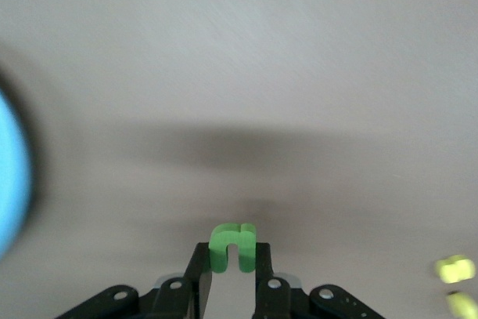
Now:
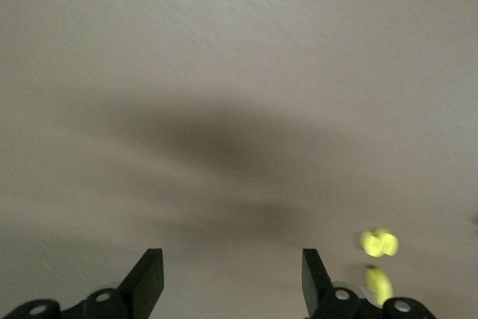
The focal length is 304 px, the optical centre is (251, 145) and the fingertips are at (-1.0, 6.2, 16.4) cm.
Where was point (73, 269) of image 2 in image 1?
out of view
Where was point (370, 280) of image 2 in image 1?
[453, 305]
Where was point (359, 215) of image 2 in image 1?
[430, 245]
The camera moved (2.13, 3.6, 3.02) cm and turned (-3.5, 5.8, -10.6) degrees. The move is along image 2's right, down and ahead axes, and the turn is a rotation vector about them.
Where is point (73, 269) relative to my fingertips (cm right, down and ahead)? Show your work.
Same point in image 1: out of view, so can't triangulate
Estimated depth ≈ 23.0 cm
Right of the camera ≈ -13.6 cm
Down from the camera ≈ 9.5 cm
From the fingertips = (right, down, depth) − fingertips = (-13.6, 9.5, 23.0) − (-1.0, 6.2, 16.4) = (-12.6, 3.3, 6.6) cm
Between the fingers? no
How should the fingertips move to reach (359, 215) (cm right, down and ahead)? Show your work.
Same point in image 1: (430, 245)
Lens distortion: small
With the camera's turn undone = (430, 245) rotated by (3.5, -5.8, 10.6) degrees = (370, 247)
Disparity in y = 247 − 215 = 32 px
Pixels from centre = 247 − 145 = 102 px
Depth = (focal length × move down − pixels from centre × move ahead) ÷ disparity = (304 × 3.6 − 102 × 3.02) ÷ 32 = (1094.4 − 308.04) ÷ 32 = 786.36 ÷ 32 = 24.6 cm
Right of the camera = (x − centre x) × depth ÷ focal length = (359 − 251) × 24.6 ÷ 304 = 8.7 cm
Down from the camera = (y − centre y) × depth ÷ focal length = (215 − 145) × 24.6 ÷ 304 = 5.7 cm
From the fingertips = (right, down, depth) − fingertips = (8.7, 5.7, 24.6) − (-1.0, 6.2, 16.4) = (9.7, -0.5, 8.2) cm
Between the fingers? no
